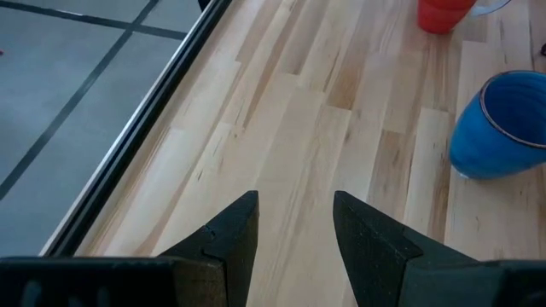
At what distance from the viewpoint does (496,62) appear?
397 mm

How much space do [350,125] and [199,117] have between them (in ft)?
0.717

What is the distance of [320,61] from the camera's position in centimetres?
43.5

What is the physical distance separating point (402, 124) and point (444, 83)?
0.314 feet

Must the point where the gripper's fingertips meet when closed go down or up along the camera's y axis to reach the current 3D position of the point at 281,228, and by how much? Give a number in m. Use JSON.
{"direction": "down", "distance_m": 0.067}

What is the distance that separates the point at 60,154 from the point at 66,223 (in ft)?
4.758

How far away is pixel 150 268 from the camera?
3.4cm

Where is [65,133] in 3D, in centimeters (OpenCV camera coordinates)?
(-117.8, -12.6, 153.7)

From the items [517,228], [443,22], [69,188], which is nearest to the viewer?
[517,228]

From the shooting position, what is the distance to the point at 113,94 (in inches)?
64.19

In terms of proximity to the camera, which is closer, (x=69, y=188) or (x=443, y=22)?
(x=443, y=22)

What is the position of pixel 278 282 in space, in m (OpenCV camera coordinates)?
(0.004, 0.137, 0.297)

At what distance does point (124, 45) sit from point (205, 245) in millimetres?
2155

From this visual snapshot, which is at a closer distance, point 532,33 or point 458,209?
point 458,209

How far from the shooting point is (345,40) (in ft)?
1.476

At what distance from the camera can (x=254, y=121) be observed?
0.397 meters

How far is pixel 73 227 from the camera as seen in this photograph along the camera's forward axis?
13.40 inches

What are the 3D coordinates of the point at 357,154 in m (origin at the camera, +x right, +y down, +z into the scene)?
(0.107, -0.001, 0.356)

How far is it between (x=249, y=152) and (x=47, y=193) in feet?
4.963

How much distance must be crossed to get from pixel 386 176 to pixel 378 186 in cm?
1.6

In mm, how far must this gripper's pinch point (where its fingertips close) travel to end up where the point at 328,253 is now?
221

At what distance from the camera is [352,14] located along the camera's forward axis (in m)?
0.476

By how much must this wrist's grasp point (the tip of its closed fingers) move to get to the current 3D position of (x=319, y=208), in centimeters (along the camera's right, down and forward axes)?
(4.3, 4.4, 22.0)

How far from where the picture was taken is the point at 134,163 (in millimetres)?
387

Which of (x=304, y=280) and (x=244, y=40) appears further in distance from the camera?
(x=244, y=40)

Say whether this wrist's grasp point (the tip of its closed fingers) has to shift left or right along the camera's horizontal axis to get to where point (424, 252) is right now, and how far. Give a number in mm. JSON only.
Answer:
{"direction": "right", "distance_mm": 23}

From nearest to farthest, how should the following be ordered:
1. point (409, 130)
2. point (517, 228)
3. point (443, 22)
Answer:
point (517, 228) → point (409, 130) → point (443, 22)
